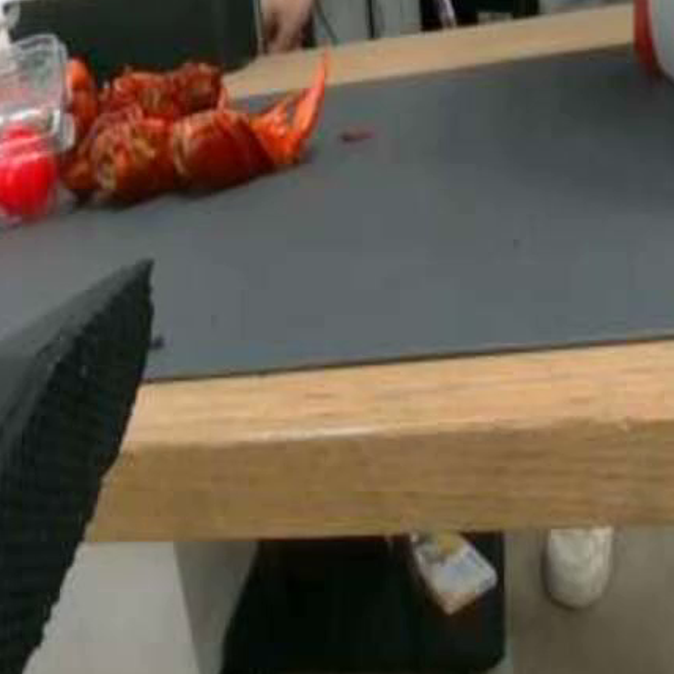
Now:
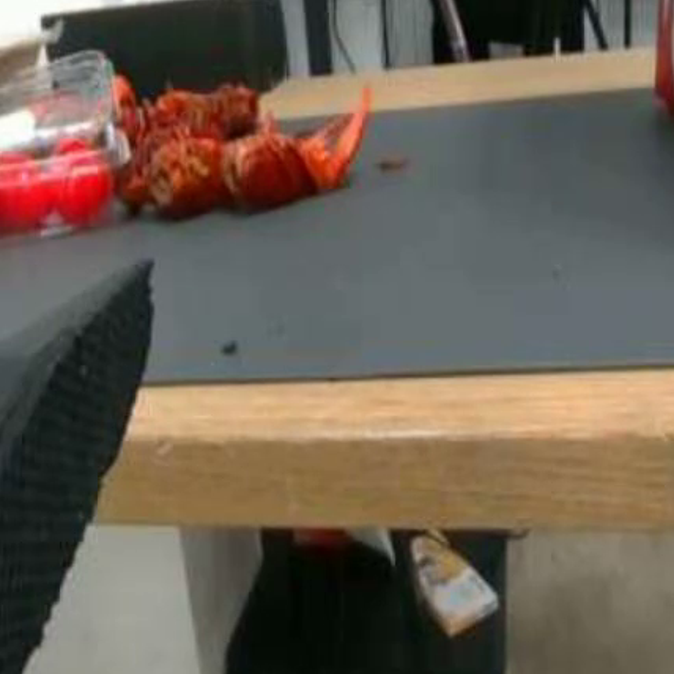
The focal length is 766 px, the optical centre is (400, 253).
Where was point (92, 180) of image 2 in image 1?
[33, 168]
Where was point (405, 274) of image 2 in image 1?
[355, 252]
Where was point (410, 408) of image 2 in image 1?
[343, 402]
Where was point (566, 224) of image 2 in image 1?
[531, 189]
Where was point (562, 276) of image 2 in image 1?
[523, 246]
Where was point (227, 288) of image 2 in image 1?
[166, 277]
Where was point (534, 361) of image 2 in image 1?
[484, 342]
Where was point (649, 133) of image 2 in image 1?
[627, 91]
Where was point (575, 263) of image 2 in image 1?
[537, 231]
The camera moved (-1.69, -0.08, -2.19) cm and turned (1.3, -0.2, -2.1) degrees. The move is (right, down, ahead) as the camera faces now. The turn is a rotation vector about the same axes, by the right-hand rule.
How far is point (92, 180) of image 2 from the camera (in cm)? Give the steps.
Same point in image 1: (33, 168)
Lens distortion: small, but non-square pixels can throw off triangulation
Depth by eye: about 39.0 cm
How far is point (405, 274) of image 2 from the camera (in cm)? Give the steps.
Same point in image 1: (355, 252)
Lens distortion: small
With the camera's turn undone = (355, 252) rotated by (-1.3, 0.2, 2.1) degrees = (357, 268)
Parallax in x = 357 - 405 = -48 px
Pixels from centre = 357 - 400 = -43 px
Depth = (focal length * move right - pixels from centre * move ahead) / parallax = (766 * (-1.69) - (-43) * (-2.19)) / (-48) = (-1294.54 - 94.17) / (-48) = -1388.71 / (-48) = 28.9 cm
